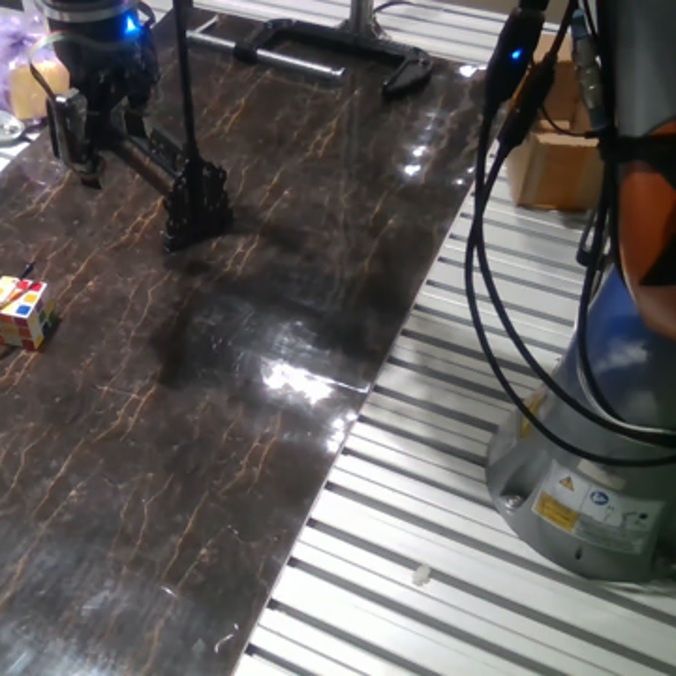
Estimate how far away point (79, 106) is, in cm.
75.9
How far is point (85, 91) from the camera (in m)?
0.734
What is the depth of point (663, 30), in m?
0.453
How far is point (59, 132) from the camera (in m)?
0.737
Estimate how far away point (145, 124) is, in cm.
84.4
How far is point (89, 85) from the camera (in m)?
0.733
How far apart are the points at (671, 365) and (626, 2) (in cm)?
21.3
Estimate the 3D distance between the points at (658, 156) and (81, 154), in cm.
46.2
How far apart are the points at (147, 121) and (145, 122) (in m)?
0.003
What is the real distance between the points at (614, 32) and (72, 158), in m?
0.440
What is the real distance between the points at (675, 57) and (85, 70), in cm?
45.0
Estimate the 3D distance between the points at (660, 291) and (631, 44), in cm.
14.0
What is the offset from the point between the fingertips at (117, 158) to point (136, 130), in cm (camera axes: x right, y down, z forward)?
1.6, -3.3, 2.3
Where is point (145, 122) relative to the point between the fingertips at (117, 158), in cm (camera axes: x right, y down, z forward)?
2.6, -3.7, 1.0
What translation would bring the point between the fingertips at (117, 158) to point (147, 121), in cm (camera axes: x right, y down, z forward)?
2.8, -3.8, 0.8
